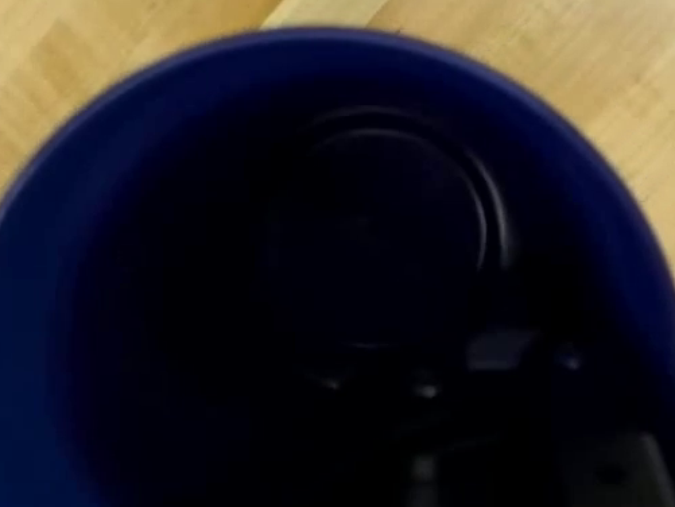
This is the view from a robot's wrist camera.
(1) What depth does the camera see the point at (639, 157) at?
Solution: 33.7 centimeters
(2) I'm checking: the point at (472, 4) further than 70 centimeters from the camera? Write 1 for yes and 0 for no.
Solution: 0
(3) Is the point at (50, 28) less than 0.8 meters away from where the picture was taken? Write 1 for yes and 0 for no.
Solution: 1
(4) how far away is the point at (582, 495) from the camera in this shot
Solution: 9.2 centimeters
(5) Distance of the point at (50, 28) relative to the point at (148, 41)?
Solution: 3.5 centimeters
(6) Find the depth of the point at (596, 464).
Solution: 9.6 centimeters
